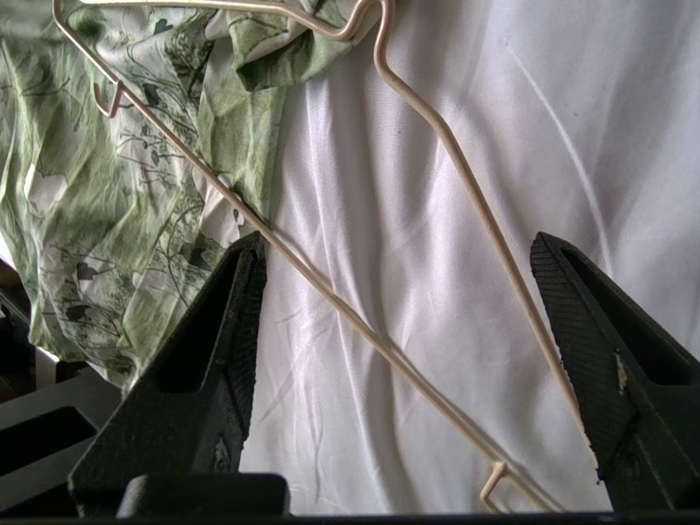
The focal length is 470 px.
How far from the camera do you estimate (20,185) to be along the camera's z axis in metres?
0.373

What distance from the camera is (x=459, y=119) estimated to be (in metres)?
0.155

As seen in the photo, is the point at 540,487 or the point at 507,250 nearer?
the point at 507,250

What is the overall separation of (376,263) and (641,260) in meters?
0.100

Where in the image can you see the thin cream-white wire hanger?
(334,306)

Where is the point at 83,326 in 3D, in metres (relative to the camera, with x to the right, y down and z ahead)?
(-0.221, 0.053, 0.397)

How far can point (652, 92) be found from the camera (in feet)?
0.389

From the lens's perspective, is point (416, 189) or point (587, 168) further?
point (416, 189)

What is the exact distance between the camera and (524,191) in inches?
5.91

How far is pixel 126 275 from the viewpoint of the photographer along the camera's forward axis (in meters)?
0.350

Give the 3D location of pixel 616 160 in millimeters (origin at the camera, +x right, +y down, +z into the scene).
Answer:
(75, -29, 130)

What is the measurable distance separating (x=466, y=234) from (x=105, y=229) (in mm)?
277

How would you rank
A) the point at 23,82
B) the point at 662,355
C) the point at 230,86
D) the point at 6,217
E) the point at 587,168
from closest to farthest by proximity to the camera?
the point at 662,355
the point at 587,168
the point at 230,86
the point at 23,82
the point at 6,217

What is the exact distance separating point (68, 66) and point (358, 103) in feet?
0.793

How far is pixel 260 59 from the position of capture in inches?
7.28

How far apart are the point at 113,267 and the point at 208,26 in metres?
0.221

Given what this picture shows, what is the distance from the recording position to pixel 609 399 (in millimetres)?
82

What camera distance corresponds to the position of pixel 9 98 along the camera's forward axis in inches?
14.22
